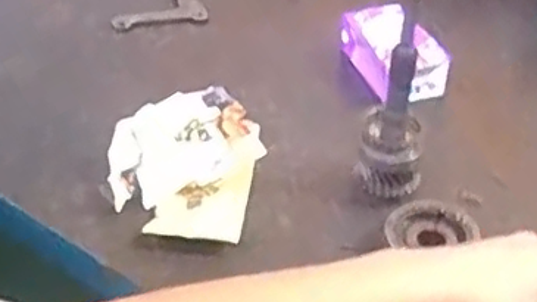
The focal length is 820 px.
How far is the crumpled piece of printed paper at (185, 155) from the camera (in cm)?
63.4
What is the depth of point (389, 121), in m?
0.600
